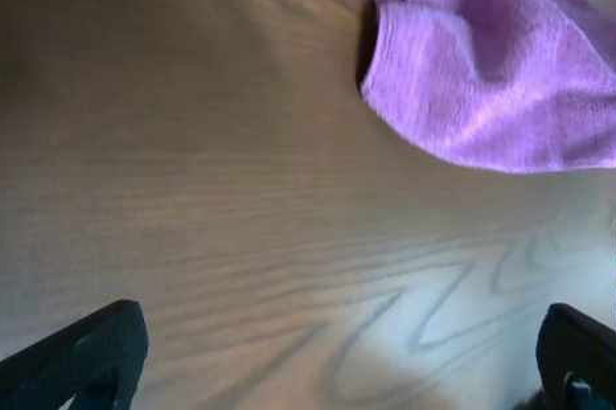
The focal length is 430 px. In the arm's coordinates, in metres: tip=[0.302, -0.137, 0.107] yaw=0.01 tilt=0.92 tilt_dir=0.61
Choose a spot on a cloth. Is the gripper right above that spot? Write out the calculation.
Cloth: pixel (502, 81)
Going straight down, the gripper lands at: (124, 255)
Offset right in the image ~ 0.229 m
Offset up in the image ~ 0.103 m
Image right, in the arm's axes = (cos(yaw), sin(yaw)) = (cos(0.01), sin(0.01)) = (1.000, 0.010)
Image up, in the arm's axes = (-sin(yaw), cos(yaw)) = (-0.010, 1.000)
Move = offset right * image right + offset up * image up = 0.229 * (1.000, 0.010) + 0.103 * (-0.010, 1.000) = (0.228, 0.105) m
New position = tip + move = (0.302, -0.137) + (0.228, 0.105) = (0.530, -0.032) m
Distance to move = sqrt(0.228**2 + 0.105**2) = 0.251 m
Lined up (within 0.02 m)? 0.251 >= 0.02, so no
